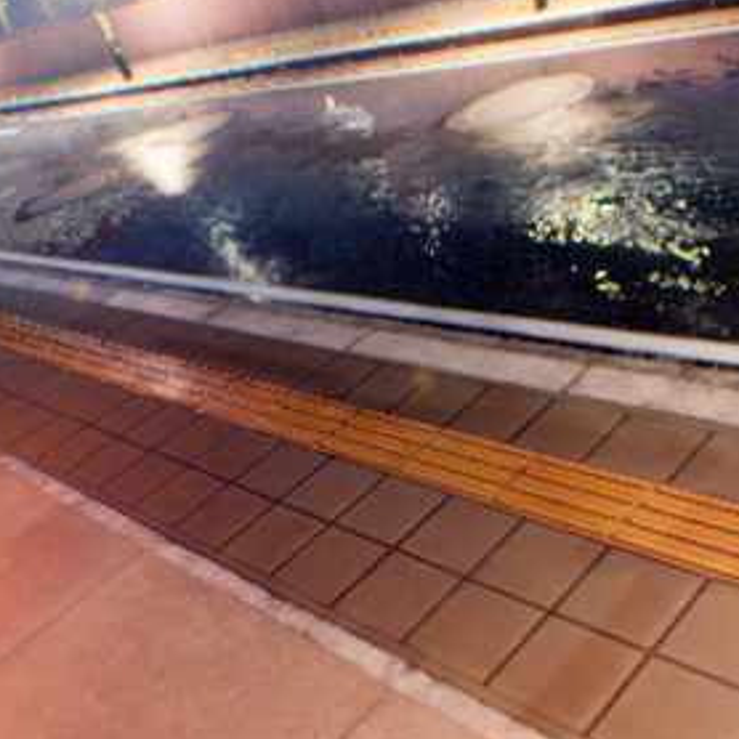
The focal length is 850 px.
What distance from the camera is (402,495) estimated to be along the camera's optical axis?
129 inches

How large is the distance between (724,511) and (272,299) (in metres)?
4.08

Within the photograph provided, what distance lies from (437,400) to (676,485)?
127 centimetres

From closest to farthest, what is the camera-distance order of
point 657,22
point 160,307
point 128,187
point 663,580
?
point 663,580 → point 160,307 → point 657,22 → point 128,187

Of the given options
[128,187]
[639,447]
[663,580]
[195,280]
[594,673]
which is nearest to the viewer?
[594,673]

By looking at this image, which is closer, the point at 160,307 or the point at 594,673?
the point at 594,673

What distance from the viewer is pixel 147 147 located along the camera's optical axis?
42.1 feet

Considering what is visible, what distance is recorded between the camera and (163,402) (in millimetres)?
4715

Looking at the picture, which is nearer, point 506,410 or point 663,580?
point 663,580

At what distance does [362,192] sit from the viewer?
7.71m

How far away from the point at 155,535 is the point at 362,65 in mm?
10405

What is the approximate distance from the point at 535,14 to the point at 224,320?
7.12m

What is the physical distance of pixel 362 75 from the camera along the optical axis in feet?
40.4

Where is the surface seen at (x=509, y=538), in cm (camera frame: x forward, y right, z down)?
(285, 48, 59)

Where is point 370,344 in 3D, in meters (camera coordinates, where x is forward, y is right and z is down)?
(4.54, 0.01, -0.10)

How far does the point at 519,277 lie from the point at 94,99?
1552 cm

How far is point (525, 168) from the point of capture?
691 centimetres

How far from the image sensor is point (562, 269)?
5120mm

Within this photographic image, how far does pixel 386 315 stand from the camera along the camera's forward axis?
5345mm

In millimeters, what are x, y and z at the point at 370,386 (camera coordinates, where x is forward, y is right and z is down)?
(4130, 10, 110)

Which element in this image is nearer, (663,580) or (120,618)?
(663,580)

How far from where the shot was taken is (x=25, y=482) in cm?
440

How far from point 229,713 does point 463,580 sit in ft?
2.84
